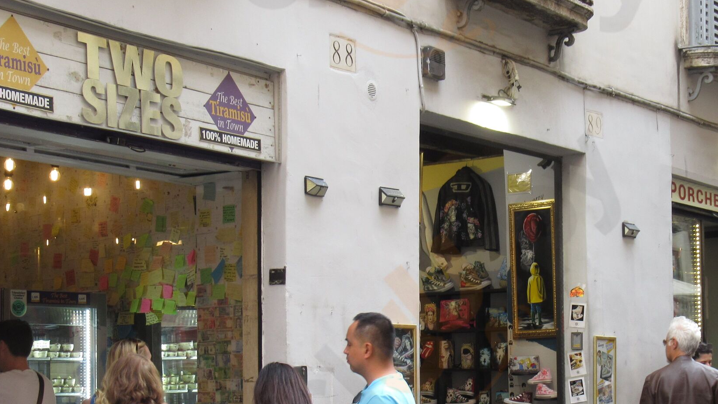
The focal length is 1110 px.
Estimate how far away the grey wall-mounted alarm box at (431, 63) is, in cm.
701.2
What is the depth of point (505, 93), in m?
7.680
